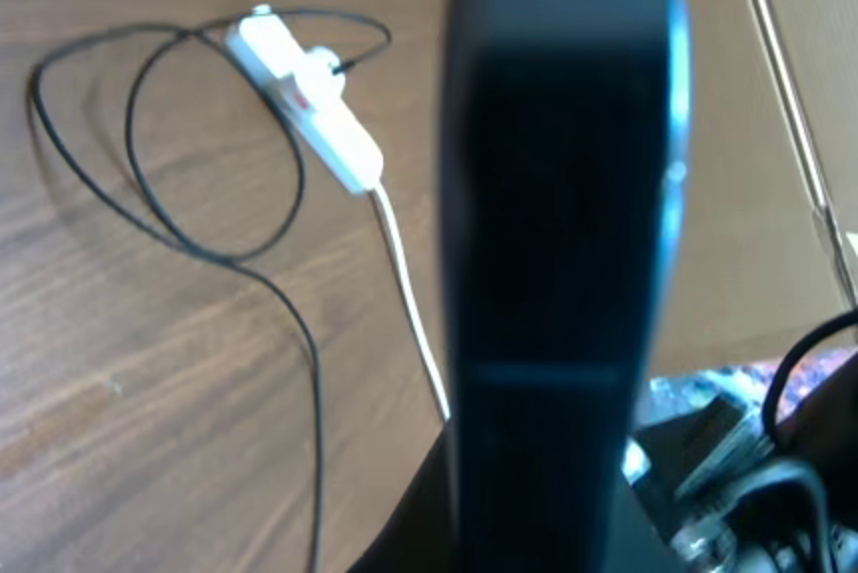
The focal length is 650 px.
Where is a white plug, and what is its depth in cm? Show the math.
Position in the image: (294, 72)
Edge pixels: (250, 16), (382, 168)
Size in pixels = √((382 - 250)² + (168 - 16)²) = 201 px
Actual size ≈ 20.1 cm
Depth = focal length · actual size / size in pixels = 650 · 20.1 / 201 = 65.0 cm
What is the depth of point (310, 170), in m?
0.65
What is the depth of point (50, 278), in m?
0.40
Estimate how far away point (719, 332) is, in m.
1.04
